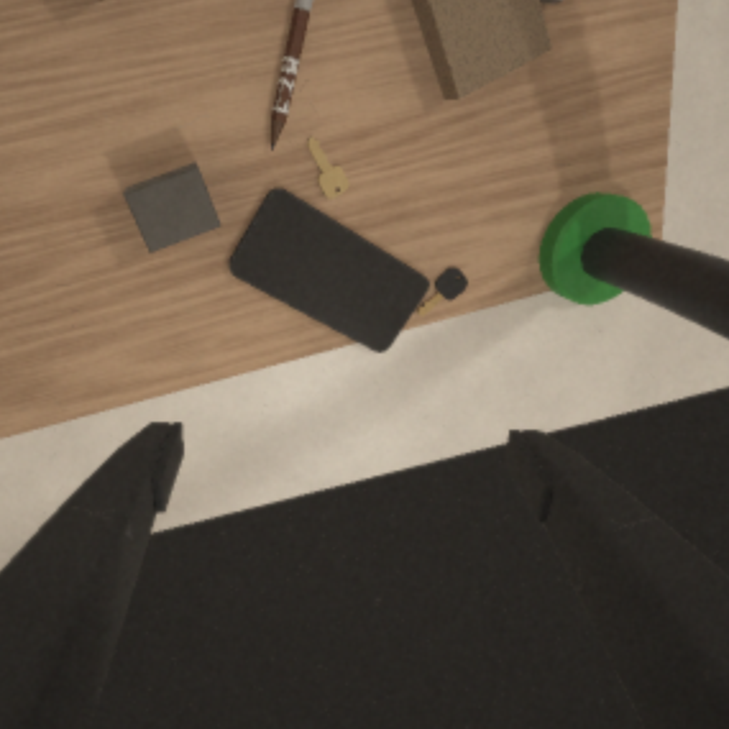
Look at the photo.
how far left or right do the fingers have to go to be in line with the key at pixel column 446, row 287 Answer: Close to 4.2 inches right.
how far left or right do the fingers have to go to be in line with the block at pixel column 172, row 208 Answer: Close to 3.6 inches left.
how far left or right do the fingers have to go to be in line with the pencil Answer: Close to 0.7 inches left.
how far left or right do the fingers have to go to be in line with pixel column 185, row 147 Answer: Close to 3.4 inches left.
